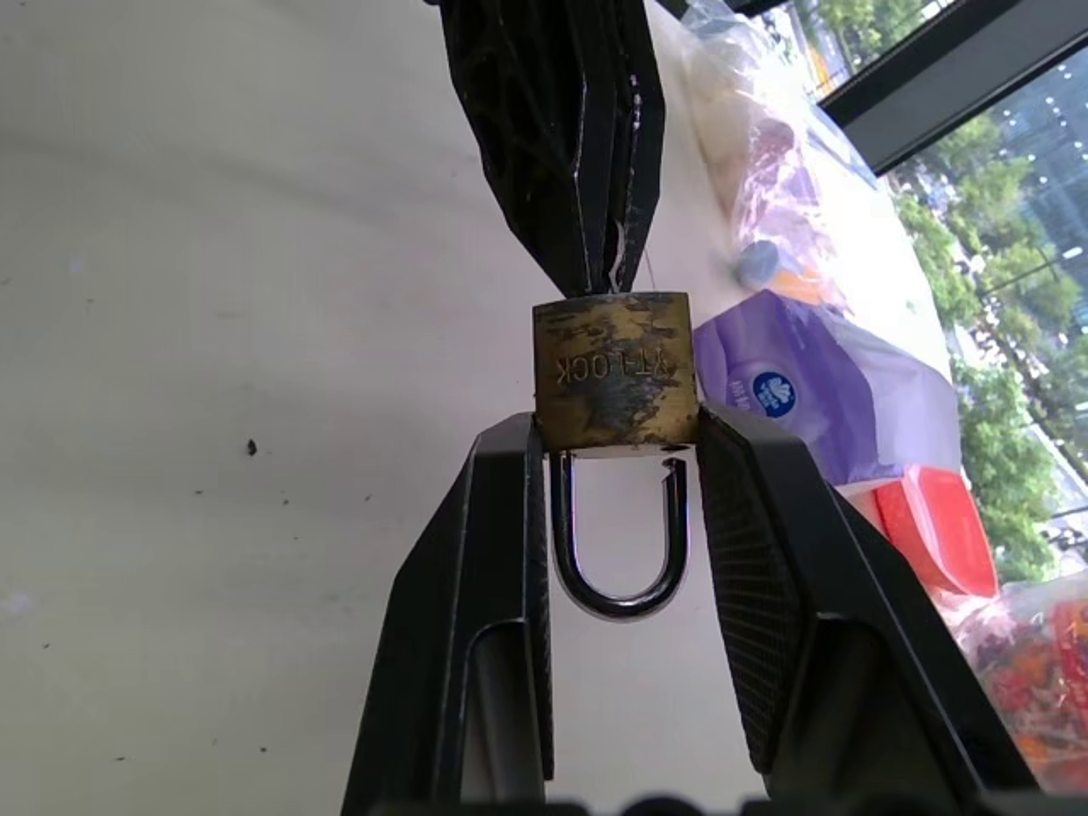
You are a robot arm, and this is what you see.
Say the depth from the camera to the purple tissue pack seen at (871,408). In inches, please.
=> It's 12.2in away.
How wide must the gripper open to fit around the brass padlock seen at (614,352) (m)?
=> Something like 0.023m.
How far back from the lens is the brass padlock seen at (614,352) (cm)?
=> About 9.7cm.
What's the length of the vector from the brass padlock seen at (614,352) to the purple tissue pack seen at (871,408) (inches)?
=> Around 10.2in, point to point.
